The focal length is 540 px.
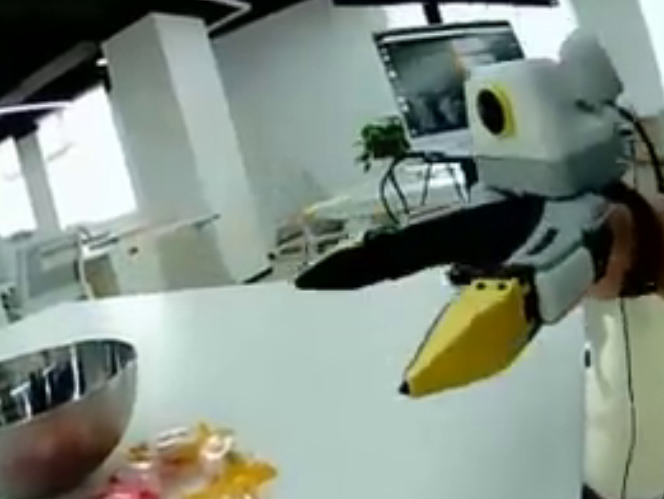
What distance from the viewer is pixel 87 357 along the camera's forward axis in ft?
1.438

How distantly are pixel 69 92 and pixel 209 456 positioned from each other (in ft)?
18.607

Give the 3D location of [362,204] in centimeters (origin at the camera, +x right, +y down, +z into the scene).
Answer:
(13.9, -19.5, 238.1)

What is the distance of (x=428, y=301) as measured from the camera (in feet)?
2.257

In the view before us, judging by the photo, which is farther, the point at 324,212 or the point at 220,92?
the point at 220,92

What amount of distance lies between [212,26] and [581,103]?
5496 millimetres

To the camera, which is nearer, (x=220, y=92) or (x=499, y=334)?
(x=499, y=334)

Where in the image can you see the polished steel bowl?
[24, 416]

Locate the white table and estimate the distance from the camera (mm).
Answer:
(426, 464), 333 mm

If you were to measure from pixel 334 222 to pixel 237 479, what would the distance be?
7.788ft

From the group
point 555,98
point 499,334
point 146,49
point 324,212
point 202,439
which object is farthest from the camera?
point 146,49

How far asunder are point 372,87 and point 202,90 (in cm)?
157.8

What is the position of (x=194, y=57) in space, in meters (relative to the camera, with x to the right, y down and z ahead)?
(-1.140, -1.740, 4.502)

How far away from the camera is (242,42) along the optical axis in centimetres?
531.9

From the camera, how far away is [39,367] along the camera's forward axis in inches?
16.65

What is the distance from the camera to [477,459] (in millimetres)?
326

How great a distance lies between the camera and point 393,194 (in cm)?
238.3

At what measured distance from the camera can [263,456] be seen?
37.7 cm

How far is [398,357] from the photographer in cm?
52.3
